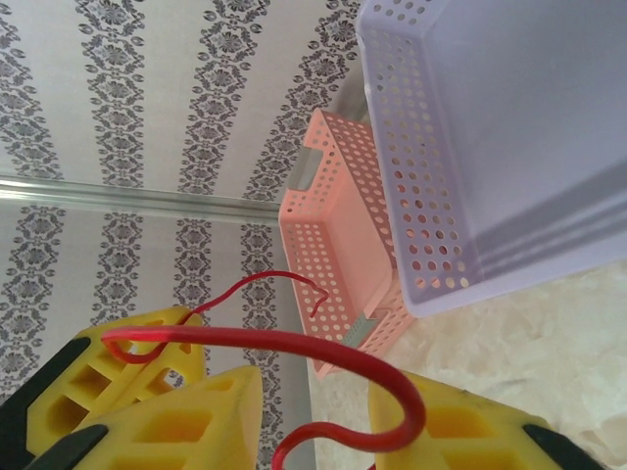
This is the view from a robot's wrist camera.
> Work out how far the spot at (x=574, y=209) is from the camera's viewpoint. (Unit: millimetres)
Roughly 267 millimetres.
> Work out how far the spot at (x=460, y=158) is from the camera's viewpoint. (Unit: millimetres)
Roughly 371 millimetres.
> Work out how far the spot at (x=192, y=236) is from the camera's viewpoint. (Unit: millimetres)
Roughly 797 millimetres.
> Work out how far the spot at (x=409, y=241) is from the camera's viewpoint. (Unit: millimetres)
Roughly 328 millimetres.
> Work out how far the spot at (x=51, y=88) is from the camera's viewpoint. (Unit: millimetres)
Roughly 522 millimetres.
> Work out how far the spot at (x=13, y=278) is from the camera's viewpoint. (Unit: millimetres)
Roughly 645 millimetres.
